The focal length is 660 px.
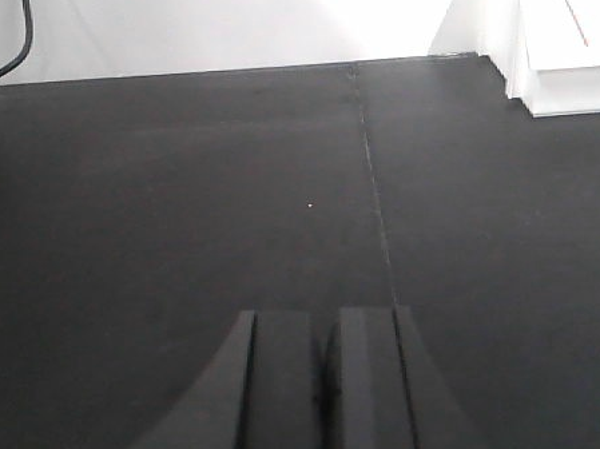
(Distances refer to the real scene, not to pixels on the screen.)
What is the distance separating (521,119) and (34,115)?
0.493 meters

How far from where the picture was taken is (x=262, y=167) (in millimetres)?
553

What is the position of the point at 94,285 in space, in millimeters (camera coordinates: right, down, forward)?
(-131, 39, 431)

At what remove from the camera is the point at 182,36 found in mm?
763

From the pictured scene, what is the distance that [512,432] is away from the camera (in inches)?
11.91

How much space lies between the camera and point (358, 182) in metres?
0.517

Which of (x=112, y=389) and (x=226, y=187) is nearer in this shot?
(x=112, y=389)

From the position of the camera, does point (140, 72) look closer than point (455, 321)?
No

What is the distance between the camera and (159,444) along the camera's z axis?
80mm

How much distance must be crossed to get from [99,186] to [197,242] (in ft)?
0.443

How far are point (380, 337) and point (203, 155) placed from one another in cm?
49.7

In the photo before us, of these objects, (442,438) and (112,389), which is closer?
(442,438)

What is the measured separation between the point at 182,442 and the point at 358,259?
0.351 metres

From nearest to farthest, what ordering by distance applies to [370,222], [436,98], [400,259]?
[400,259], [370,222], [436,98]

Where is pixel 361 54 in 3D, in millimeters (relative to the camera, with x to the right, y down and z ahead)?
(73, -202, 770)

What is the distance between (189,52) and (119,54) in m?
0.081

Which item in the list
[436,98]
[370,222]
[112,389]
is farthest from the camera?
[436,98]

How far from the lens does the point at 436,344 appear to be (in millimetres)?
355

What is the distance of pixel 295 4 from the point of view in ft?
2.443

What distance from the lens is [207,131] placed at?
24.70 inches

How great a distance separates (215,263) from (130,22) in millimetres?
431

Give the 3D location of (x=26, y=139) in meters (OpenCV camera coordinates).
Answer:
(-0.265, -0.083, 0.649)

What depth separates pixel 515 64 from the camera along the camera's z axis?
0.600 m
